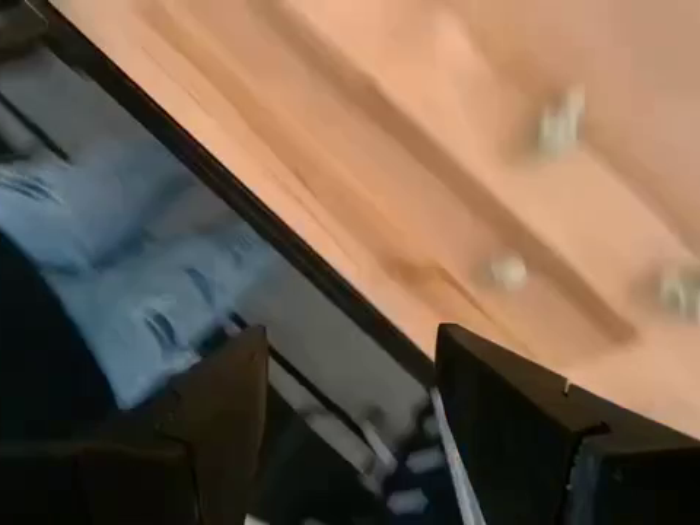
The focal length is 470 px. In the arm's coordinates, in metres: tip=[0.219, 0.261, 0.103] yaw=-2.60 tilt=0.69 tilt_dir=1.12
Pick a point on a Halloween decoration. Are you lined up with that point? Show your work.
Halloween decoration: pixel (562, 120)
Where the gripper would land if it went straight down: (503, 160)
Gap right in the image ≈ 0.015 m
Gap up in the image ≈ 0.021 m
Image right, in the arm's axes = (cos(yaw), sin(yaw)) = (cos(-2.60), sin(-2.60)) = (-0.857, -0.516)
Image up, in the arm's axes = (-sin(yaw), cos(yaw)) = (0.516, -0.857)
Move = gap right * image right + gap up * image up = 0.015 * (-0.857, -0.516) + 0.021 * (0.516, -0.857) = (-0.002, -0.026) m
New position = tip + move = (0.219, 0.261) + (-0.002, -0.026) = (0.217, 0.235) m
Length of the move = sqrt((-0.002)^2 + (-0.026)^2) = 0.026 m
Lined up (within 0.02 m)? 0.026 >= 0.02, so no
